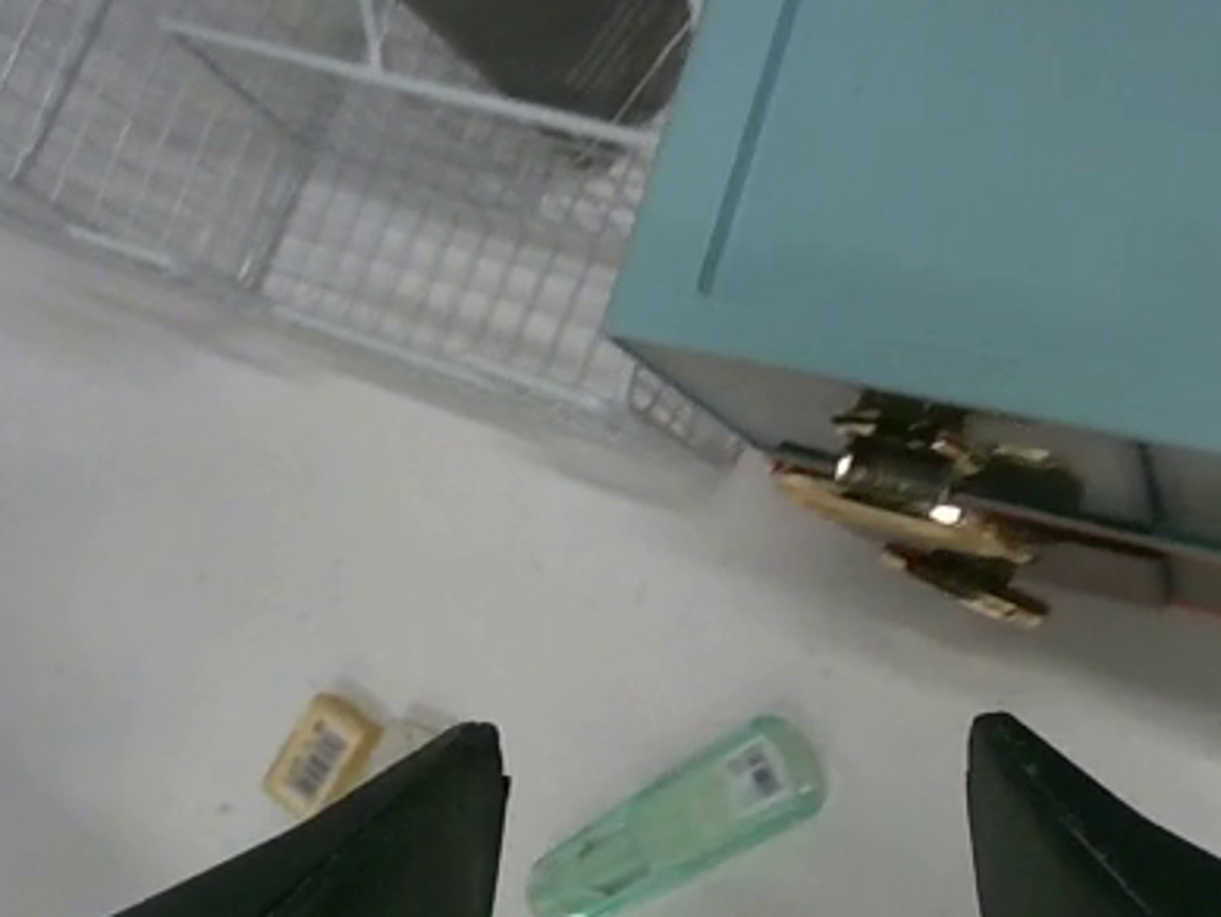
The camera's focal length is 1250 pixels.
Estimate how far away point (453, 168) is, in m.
0.388
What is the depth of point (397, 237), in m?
0.392
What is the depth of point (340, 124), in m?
0.406
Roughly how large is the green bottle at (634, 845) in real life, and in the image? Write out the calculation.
Actual span ≈ 8.7 cm
Edges: (528, 901), (814, 752)
Span in pixels = √((814 − 528)² + (901 − 752)²) = 322 px
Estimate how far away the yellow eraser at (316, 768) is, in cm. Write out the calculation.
Actual span ≈ 3.5 cm
Edges: (292, 810), (355, 705)
Span in pixels = √((355 − 292)² + (810 − 705)²) = 122 px
Distance = focal length × actual span ÷ span in pixels = 1250 × 3.5 ÷ 122 = 35.9 cm
